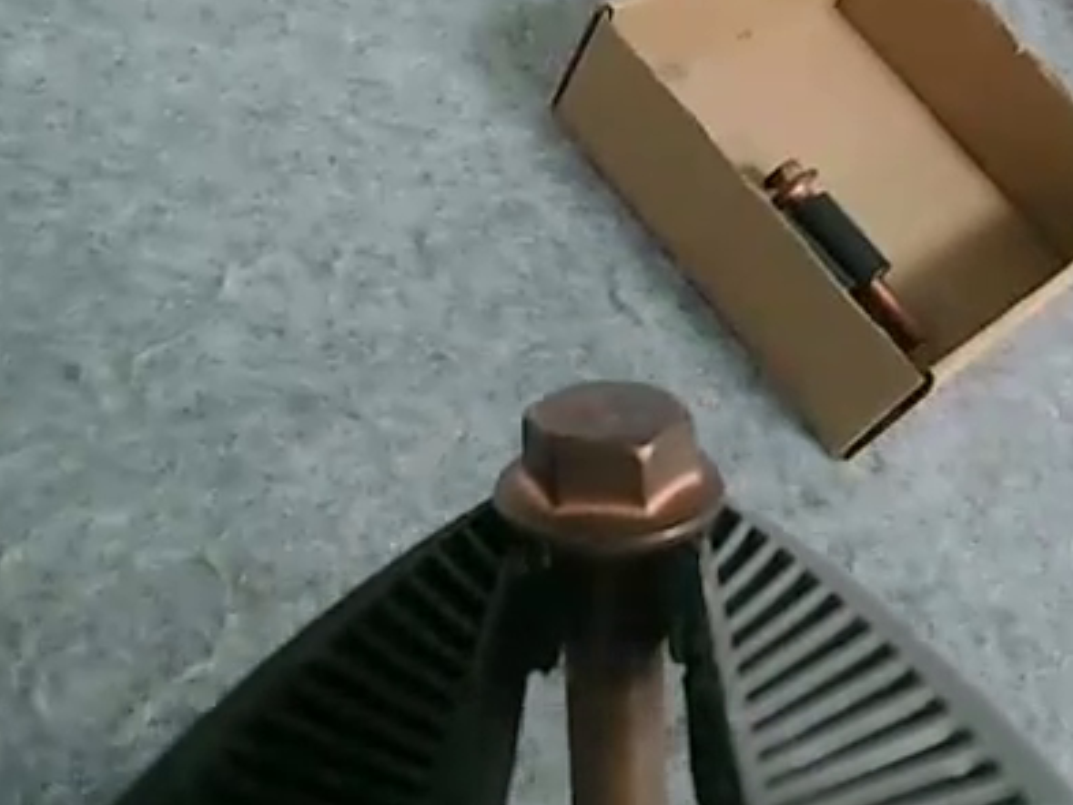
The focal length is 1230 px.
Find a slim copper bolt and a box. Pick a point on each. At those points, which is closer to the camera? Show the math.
Slim copper bolt: at (836, 238), depth ≈ 40.9 cm
Box: at (836, 47), depth ≈ 48.4 cm
Comparison: 40.9 < 48.4
Answer: slim copper bolt
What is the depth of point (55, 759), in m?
0.263
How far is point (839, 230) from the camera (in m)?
0.409
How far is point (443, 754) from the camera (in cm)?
9.2
